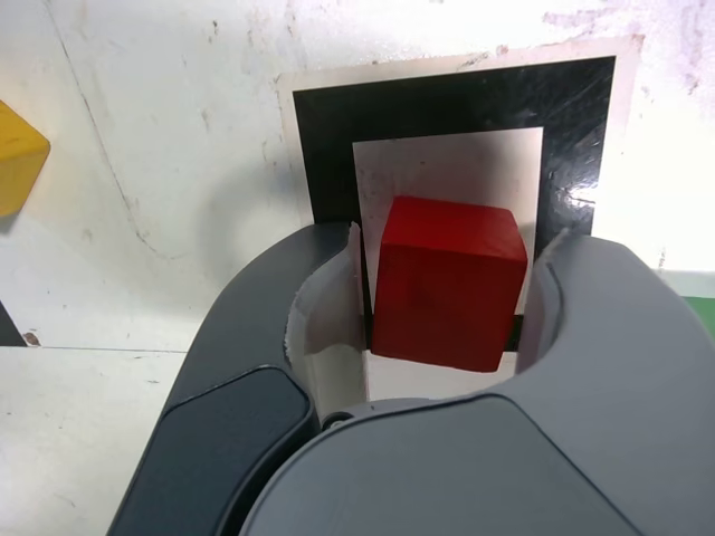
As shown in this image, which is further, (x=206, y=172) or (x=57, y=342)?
(x=57, y=342)

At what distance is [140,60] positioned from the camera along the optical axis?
14.8 centimetres

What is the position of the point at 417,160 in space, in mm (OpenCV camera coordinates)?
(21, -37, 148)

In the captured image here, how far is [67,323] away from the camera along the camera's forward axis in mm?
216

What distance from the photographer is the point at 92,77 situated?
0.15 metres

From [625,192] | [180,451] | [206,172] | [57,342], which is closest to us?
[180,451]

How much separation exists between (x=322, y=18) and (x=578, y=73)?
7.8 centimetres

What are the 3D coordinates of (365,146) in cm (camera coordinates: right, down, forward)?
(0.4, -4.1, 14.9)

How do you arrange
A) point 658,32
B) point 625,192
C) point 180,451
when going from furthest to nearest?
point 625,192 > point 658,32 > point 180,451

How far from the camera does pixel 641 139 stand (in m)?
0.13

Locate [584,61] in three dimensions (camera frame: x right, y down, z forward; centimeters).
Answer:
(6.7, -6.0, 12.6)

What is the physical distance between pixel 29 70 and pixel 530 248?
0.19 metres

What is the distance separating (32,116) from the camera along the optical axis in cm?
16.5

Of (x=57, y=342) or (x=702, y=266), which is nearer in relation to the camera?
(x=702, y=266)

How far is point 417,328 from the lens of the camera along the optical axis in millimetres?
128

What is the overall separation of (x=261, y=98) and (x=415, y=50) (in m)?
0.05

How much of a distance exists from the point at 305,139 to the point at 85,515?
32.0cm

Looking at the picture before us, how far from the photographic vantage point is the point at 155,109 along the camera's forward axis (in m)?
0.15

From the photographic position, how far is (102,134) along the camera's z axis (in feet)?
0.54

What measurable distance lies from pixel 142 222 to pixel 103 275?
1.52 inches

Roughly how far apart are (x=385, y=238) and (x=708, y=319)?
114 mm

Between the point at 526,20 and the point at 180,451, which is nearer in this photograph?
the point at 180,451

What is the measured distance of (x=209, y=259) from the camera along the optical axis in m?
0.18
